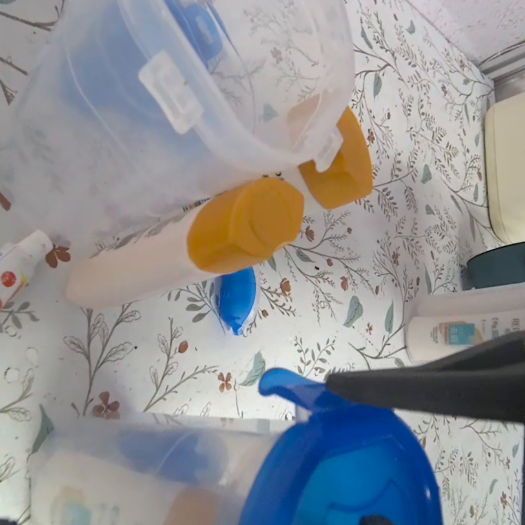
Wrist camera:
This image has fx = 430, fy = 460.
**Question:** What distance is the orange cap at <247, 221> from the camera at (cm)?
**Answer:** 13 centimetres or so.

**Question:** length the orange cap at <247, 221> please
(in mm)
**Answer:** It comes to about 40 millimetres.

